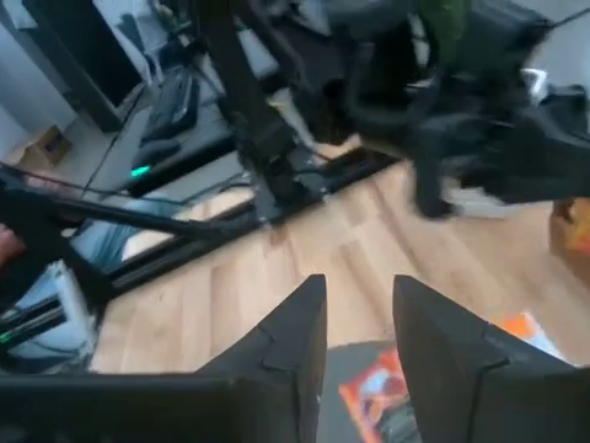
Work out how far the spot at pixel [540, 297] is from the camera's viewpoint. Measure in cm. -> about 37.1 cm
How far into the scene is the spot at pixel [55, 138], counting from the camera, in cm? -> about 504.2 cm
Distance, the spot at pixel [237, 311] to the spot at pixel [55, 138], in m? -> about 5.424 m
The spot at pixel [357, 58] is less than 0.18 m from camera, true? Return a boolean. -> false
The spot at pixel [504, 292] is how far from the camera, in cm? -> about 39.1 cm
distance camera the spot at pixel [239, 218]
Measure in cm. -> about 68.1 cm
